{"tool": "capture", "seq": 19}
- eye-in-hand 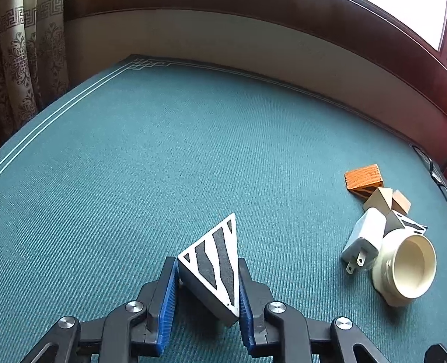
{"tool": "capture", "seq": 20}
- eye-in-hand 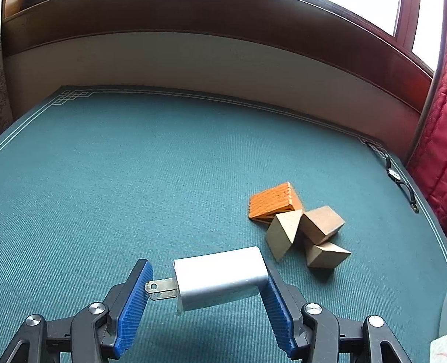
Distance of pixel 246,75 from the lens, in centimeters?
About 40.0 centimetres.
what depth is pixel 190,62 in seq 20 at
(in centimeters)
It's 38.3 centimetres away.
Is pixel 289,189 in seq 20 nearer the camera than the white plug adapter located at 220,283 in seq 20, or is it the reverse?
That's the white plug adapter located at 220,283 in seq 20.
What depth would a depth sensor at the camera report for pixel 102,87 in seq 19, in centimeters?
About 29.1 centimetres.
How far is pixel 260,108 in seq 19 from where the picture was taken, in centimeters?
It's about 30.4 centimetres away.
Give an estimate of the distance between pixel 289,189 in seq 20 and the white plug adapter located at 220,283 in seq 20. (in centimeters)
Roughly 12.5 centimetres.
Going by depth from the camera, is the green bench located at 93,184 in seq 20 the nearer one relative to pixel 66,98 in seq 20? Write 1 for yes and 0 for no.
1
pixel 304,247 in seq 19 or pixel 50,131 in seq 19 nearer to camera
Closer: pixel 304,247 in seq 19
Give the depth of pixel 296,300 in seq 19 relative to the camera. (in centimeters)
I'd estimate 12.2 centimetres.
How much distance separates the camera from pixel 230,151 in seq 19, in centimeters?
Its depth is about 21.7 centimetres.
